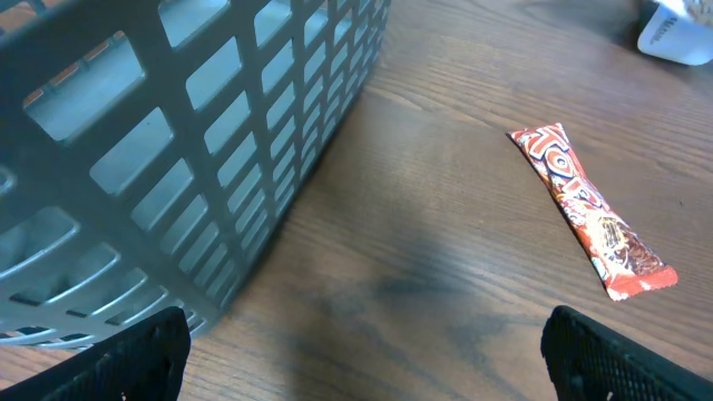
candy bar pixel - <589, 212>
